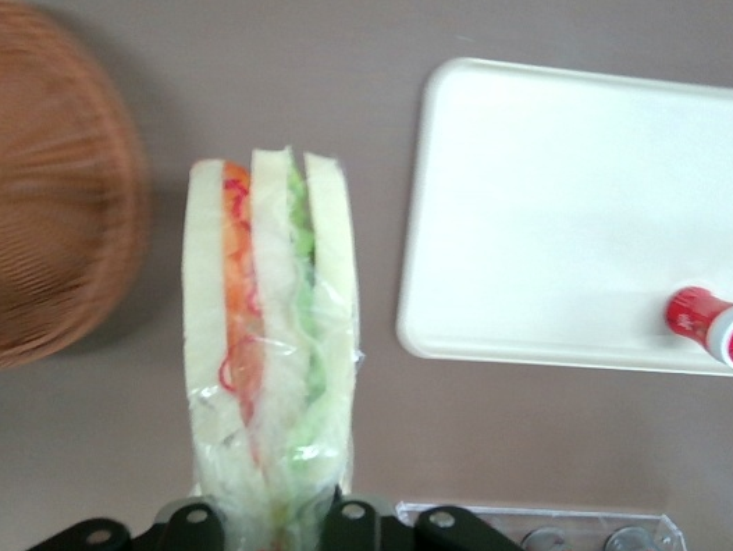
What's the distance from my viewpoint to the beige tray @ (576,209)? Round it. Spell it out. Nineteen inches.
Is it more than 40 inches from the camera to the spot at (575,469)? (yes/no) No.
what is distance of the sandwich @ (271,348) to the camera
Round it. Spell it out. Five inches.
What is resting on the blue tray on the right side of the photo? The tray is white, not blue; a small red and white object rests on it.
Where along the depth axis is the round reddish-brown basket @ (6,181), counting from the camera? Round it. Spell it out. Seventeen inches.
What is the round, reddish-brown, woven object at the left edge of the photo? It is a wicker basket.
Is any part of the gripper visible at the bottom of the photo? Yes, its black parts are visible.
